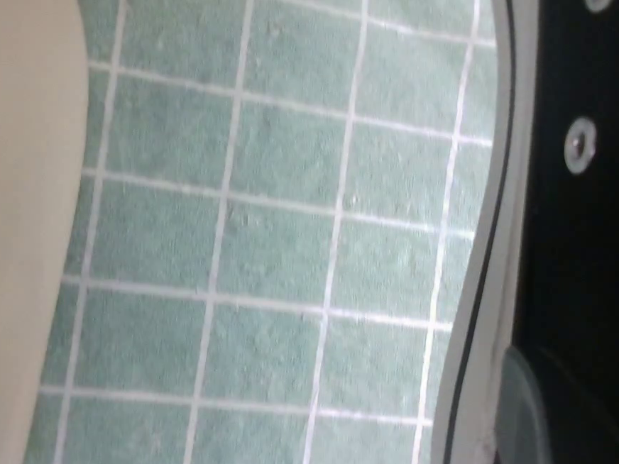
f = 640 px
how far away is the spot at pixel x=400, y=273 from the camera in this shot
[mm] 273
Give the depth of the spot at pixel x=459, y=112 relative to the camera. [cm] 27.9
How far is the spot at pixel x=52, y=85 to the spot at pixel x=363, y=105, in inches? 4.8
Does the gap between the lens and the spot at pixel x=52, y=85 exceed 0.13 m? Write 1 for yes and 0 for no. 1
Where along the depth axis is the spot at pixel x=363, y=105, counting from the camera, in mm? 270
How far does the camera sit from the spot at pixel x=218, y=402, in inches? 10.0
